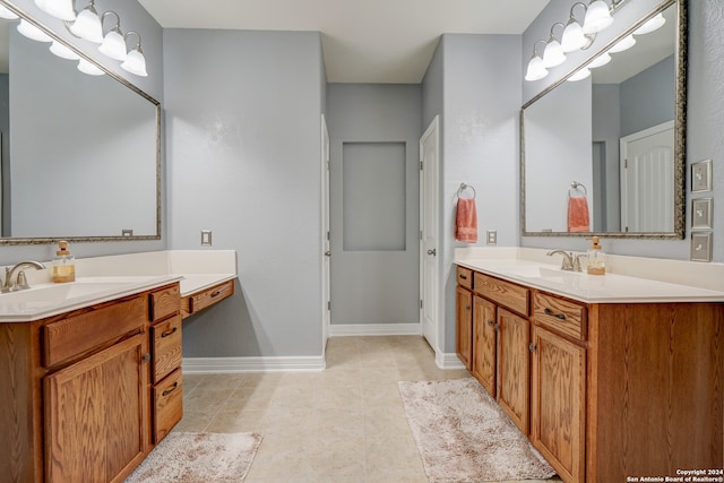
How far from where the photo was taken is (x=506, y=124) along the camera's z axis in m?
2.65

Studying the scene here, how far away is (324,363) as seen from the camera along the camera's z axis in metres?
2.67

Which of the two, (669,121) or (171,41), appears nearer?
(669,121)

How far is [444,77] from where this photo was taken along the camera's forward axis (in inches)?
104

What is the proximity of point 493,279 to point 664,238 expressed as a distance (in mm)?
786

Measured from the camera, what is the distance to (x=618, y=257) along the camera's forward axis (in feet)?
5.64

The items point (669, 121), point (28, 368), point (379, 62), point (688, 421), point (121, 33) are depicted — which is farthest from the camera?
point (379, 62)

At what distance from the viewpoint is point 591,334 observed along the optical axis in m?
1.20

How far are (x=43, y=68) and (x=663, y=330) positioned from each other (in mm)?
2810

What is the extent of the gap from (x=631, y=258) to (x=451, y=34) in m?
2.04

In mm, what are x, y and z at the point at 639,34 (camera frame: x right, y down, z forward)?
(1320, -984, 1606)

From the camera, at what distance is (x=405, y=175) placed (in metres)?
3.57

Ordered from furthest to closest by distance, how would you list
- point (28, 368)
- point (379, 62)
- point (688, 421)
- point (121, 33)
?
1. point (379, 62)
2. point (121, 33)
3. point (688, 421)
4. point (28, 368)

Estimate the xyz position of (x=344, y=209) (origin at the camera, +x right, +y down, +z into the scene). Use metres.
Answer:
(-0.19, -0.34, 3.60)

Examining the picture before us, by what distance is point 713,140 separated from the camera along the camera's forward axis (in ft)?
4.24

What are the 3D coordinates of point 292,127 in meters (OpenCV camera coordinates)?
(-0.53, -0.87, 2.58)

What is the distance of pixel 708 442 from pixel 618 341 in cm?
49

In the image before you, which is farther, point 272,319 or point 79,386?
point 272,319

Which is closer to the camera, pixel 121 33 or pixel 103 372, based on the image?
pixel 103 372

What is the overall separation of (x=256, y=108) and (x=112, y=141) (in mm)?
975

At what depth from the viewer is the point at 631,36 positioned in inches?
65.0

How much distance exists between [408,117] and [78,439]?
337 centimetres

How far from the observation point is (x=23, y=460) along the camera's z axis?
0.98 meters
